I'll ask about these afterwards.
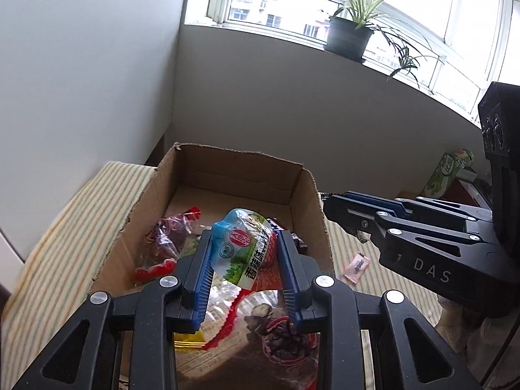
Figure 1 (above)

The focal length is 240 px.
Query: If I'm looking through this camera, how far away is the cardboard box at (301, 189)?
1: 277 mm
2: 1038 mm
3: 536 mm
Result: 1
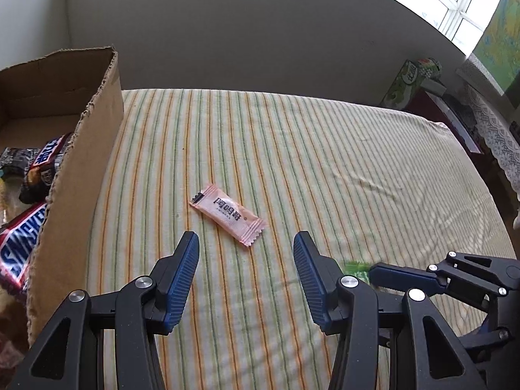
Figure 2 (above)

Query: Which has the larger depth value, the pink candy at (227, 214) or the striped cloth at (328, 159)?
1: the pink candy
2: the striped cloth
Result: 2
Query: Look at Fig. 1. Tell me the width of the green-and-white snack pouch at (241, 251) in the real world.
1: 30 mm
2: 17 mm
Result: 1
